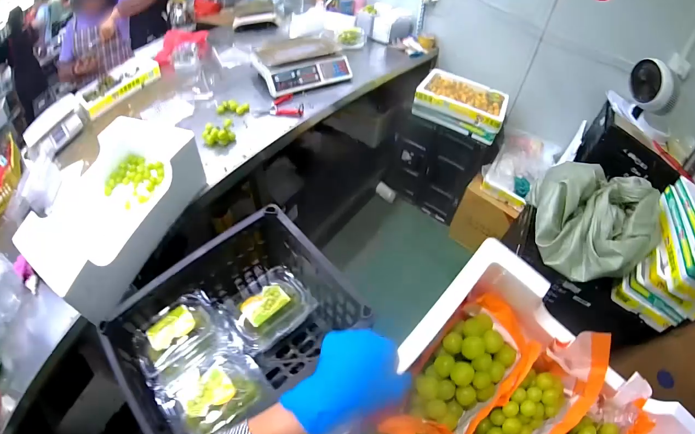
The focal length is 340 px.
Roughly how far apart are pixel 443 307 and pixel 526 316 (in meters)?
0.141

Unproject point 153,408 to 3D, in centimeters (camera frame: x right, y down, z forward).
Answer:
(-39.6, 35.5, 49.6)

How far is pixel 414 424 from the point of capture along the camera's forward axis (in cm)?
32.3

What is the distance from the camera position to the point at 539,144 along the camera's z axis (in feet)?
5.236

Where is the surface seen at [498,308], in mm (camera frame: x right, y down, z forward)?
(208, 126, 419)

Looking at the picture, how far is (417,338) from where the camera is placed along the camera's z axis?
335 mm

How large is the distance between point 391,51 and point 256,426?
70.26 inches

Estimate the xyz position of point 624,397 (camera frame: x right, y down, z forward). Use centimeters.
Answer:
(38.4, 24.9, 29.8)

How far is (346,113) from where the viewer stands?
193.1 centimetres

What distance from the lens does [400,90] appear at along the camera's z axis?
1.761 metres

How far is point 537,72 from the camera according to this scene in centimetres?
151.4

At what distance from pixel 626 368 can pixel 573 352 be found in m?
1.438

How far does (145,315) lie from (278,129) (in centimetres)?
69.6

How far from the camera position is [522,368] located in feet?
1.206

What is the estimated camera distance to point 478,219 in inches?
68.81

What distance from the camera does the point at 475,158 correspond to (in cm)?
155.6

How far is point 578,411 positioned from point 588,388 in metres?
0.041
